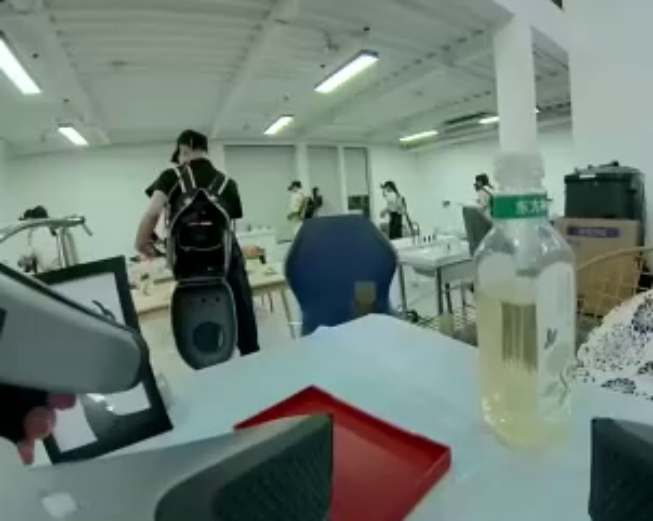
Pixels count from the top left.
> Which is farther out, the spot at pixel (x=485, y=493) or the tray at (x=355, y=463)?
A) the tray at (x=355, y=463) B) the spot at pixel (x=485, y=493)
A) the tray at (x=355, y=463)
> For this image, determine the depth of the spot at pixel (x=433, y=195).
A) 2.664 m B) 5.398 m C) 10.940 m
B) 5.398 m
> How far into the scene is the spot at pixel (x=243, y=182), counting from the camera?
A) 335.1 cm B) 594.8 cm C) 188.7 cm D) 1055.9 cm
B) 594.8 cm
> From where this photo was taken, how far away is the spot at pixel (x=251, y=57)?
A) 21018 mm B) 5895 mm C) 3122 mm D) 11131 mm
C) 3122 mm
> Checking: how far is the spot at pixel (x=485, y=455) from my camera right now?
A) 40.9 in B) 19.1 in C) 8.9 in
C) 8.9 in
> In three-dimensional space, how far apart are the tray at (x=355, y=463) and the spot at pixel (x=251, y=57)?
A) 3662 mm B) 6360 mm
A) 3662 mm
